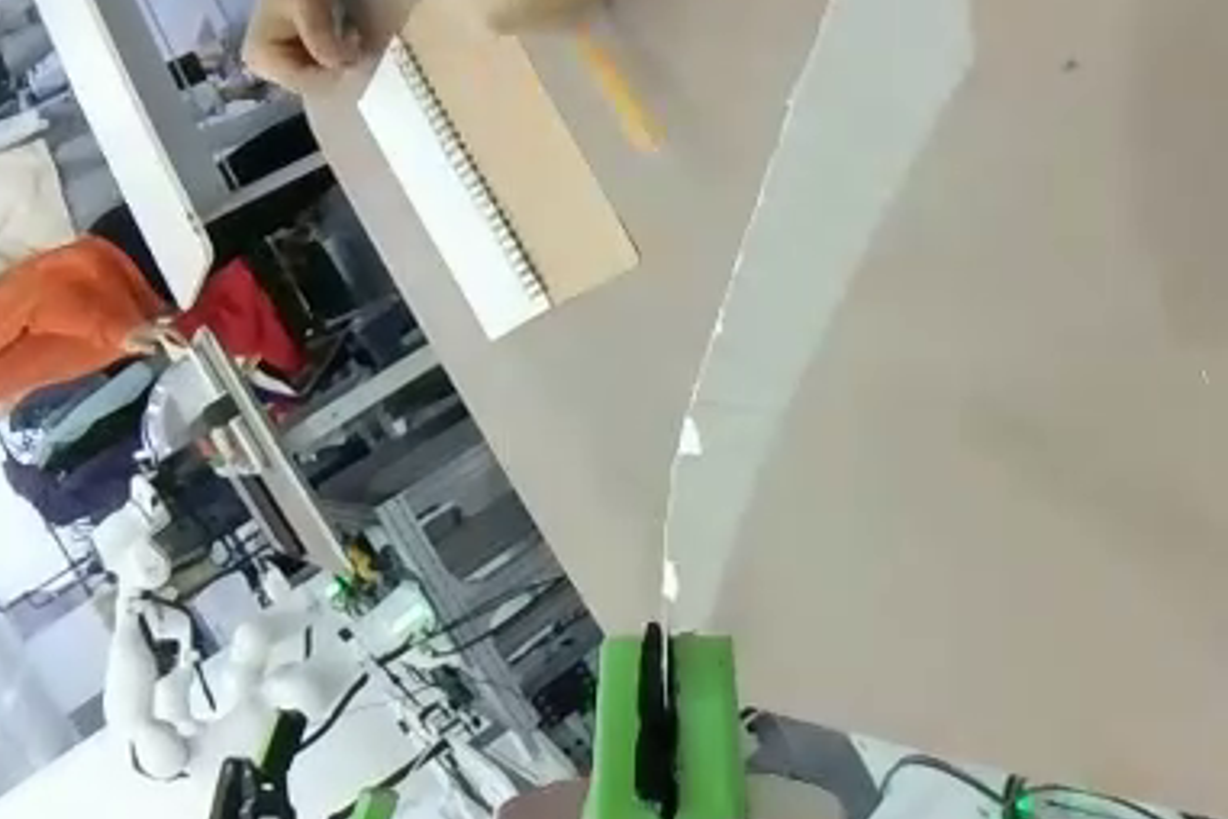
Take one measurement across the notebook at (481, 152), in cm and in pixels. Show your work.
True size: about 20.9 cm
Edges: (407, 20), (564, 298)
Size in pixels = sqrt((564 - 407)^2 + (298 - 20)^2) = 319 px
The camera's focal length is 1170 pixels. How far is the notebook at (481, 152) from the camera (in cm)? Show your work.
Distance = focal length * true size / size in pixels = 1170 * 20.9 / 319 = 76.7 cm
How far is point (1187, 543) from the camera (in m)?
0.419
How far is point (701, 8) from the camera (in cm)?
48.2
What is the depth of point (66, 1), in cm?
181.0
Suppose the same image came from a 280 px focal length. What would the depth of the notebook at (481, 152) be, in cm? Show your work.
Distance = focal length * true size / size in pixels = 280 * 20.9 / 319 = 18.3 cm
